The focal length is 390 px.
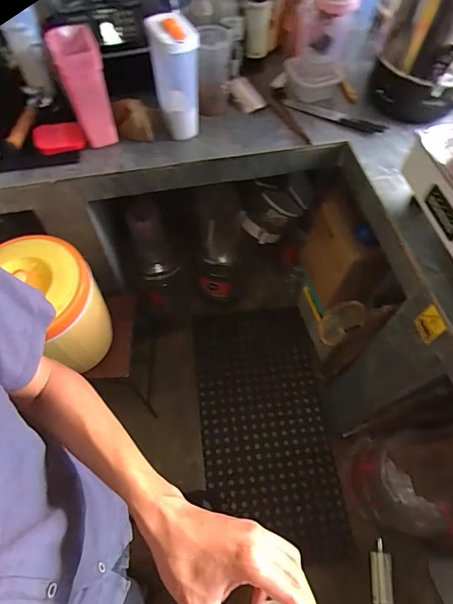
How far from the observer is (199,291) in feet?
5.340

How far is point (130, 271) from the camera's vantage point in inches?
55.38

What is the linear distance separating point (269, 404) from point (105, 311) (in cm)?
78.9

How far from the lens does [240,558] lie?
334 mm

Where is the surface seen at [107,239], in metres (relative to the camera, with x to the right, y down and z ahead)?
(-0.354, -0.185, 1.156)

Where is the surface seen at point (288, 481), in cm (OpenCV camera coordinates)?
(22.8, 66.3, 143.7)

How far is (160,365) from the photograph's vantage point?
1.622m

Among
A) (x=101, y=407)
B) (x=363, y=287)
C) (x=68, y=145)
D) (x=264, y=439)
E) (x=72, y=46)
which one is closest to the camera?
(x=101, y=407)

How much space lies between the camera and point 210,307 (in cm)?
168.4

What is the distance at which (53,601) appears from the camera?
37.3 cm

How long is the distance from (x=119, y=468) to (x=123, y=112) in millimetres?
814

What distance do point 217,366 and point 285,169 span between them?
881 millimetres

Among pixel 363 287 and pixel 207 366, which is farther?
pixel 207 366

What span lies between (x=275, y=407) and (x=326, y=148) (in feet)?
3.264

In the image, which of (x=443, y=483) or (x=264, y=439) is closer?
(x=443, y=483)

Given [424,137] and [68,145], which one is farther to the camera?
[68,145]

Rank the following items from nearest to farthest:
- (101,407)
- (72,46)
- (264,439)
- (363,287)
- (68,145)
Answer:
(101,407)
(72,46)
(68,145)
(363,287)
(264,439)

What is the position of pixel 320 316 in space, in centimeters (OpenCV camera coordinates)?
(34.3, 5.3, 141.6)

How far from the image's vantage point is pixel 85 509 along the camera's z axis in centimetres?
47.5

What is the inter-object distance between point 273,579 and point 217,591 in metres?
0.050

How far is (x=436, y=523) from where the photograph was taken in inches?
41.24

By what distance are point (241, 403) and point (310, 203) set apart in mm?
816

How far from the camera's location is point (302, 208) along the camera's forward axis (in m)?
1.419
